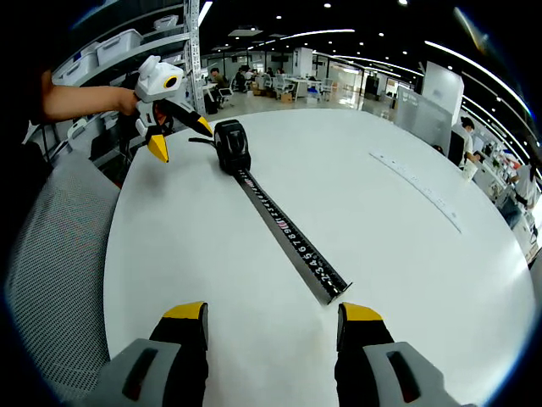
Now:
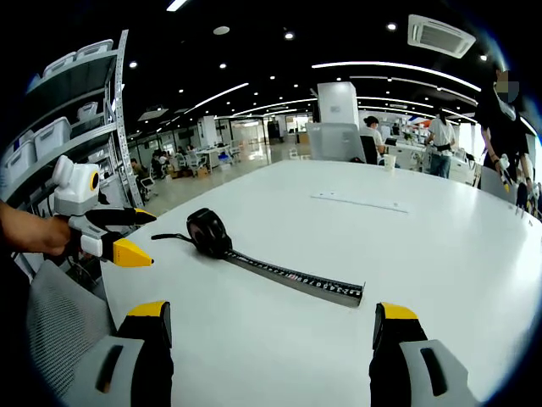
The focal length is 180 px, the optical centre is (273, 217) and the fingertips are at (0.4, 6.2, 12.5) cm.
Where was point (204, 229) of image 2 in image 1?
[223, 138]
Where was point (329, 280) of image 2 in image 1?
[317, 251]
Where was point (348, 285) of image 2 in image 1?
[333, 272]
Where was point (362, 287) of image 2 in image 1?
[347, 285]
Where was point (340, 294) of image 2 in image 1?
[315, 277]
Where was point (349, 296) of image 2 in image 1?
[323, 286]
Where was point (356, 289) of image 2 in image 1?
[338, 283]
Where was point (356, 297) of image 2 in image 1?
[331, 293]
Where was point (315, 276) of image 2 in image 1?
[305, 238]
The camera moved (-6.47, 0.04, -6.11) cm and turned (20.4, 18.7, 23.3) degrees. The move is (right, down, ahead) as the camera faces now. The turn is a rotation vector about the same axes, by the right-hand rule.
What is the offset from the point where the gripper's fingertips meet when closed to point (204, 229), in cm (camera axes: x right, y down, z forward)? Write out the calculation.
Match in image 1: (223, 138)
Lens distortion: small
Without the rotation = (223, 138) rotated by (-20.4, -18.7, -23.3) degrees = (140, 239)
Parallax in x = 140 - 204 = -64 px
Pixels from centre = 140 - 273 = -133 px
Depth = (focal length * move right - pixels from centre * move ahead) / parallax = (180 * (-6.47) - (-133) * (-6.11)) / (-64) = (-1164.6 - 812.63) / (-64) = -1977.23 / (-64) = 30.9 cm
Right of the camera ≈ -12.4 cm
Down from the camera ≈ 2.2 cm
From the fingertips = (right, down, depth) - fingertips = (-12.4, 2.2, 30.9) - (0.4, 6.2, 12.5) = (-12.8, -4.0, 18.4) cm
Is that point where the fingertips would close? no
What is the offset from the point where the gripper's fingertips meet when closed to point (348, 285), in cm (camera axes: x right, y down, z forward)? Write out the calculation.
Match in image 1: (333, 272)
Lens distortion: too large to triangulate
Depth by eye ≈ 21.1 cm
Right of the camera ≈ 10.0 cm
Down from the camera ≈ 9.0 cm
From the fingertips = (right, down, depth) - fingertips = (10.0, 9.0, 21.1) - (0.4, 6.2, 12.5) = (9.6, 2.8, 8.6) cm
Is that point where the fingertips would close? no
